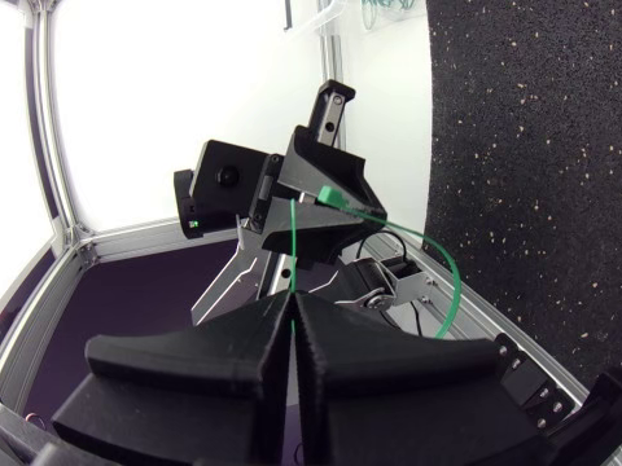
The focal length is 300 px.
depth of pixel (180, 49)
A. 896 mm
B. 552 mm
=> B
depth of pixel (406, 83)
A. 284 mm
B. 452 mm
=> B
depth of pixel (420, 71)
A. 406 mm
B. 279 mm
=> A
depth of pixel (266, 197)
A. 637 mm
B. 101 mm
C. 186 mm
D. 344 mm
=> C
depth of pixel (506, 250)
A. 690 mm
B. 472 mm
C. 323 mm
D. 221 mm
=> C
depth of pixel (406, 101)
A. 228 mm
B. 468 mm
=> B
